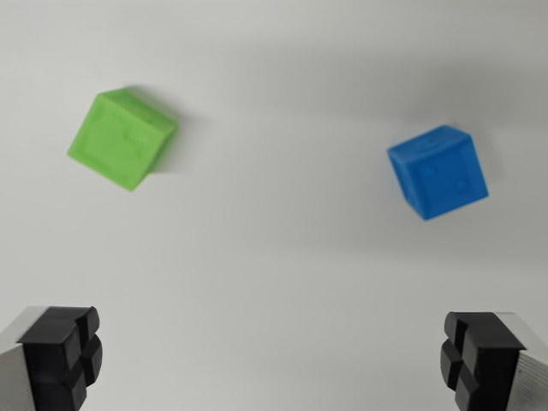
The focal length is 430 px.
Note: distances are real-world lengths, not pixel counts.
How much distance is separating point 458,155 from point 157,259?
0.282 metres

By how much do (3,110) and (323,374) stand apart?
15.44 inches

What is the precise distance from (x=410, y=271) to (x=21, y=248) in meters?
0.370

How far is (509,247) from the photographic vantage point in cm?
42.1

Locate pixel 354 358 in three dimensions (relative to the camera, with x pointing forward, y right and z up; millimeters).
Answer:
(456, 78, -159)

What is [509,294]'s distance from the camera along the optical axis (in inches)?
17.17

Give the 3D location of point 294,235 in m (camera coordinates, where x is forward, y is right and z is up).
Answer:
(0.412, 0.013, -0.028)

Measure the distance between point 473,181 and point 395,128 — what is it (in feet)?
0.263

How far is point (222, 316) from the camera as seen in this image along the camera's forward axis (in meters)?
0.437

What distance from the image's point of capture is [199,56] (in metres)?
0.361

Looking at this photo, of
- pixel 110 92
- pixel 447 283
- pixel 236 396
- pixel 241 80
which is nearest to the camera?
pixel 110 92

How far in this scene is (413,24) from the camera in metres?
0.357

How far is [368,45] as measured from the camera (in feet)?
1.185

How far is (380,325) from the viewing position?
444mm

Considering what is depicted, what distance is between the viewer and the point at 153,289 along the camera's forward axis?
42.5 centimetres

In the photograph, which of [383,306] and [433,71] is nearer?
[433,71]

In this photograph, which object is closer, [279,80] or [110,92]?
[110,92]

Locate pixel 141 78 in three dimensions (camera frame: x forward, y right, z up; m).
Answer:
(0.365, -0.116, 0.108)

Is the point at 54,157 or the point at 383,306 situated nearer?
the point at 54,157

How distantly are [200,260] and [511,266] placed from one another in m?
0.302

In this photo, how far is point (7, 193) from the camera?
0.391 m

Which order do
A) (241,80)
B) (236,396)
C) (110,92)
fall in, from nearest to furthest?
(110,92)
(241,80)
(236,396)

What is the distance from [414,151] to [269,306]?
0.205m
